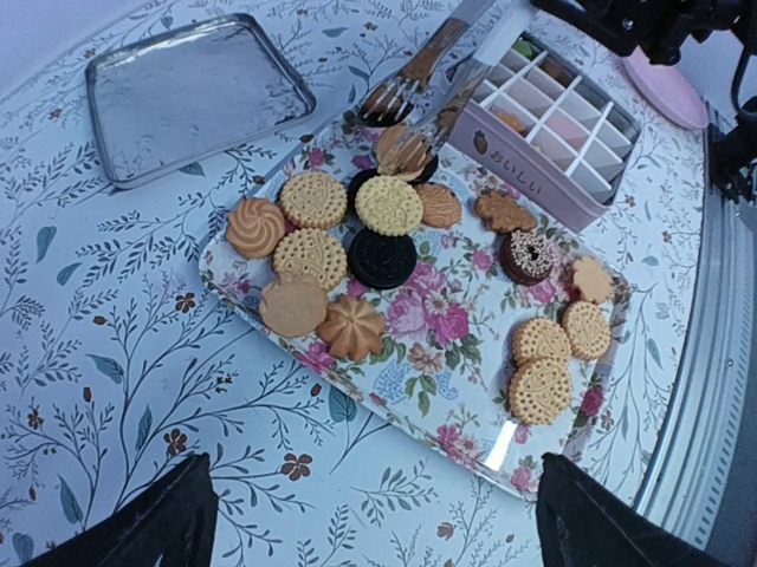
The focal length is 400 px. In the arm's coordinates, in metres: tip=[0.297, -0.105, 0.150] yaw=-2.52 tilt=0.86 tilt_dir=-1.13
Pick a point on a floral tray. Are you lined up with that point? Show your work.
Floral tray: pixel (440, 375)
Spot straight below the gripper: (327, 455)
Error right in the picture ≈ 0.073 m
Error up in the picture ≈ 0.052 m
Picture right, in the arm's axes = (cos(yaw), sin(yaw)) = (cos(-2.52), sin(-2.52)) = (-0.813, -0.582)
Picture up, in the arm's axes = (-sin(yaw), cos(yaw)) = (0.582, -0.813)
Move = error right × picture right + error up × picture up = 0.073 × (-0.813, -0.582) + 0.052 × (0.582, -0.813) = (-0.029, -0.085) m
New position = tip + move = (0.297, -0.105) + (-0.029, -0.085) = (0.268, -0.190) m
Distance to move = √((-0.029)² + (-0.085)²) = 0.090 m
Lined up (within 0.02 m)? 0.090 ≥ 0.02, so no
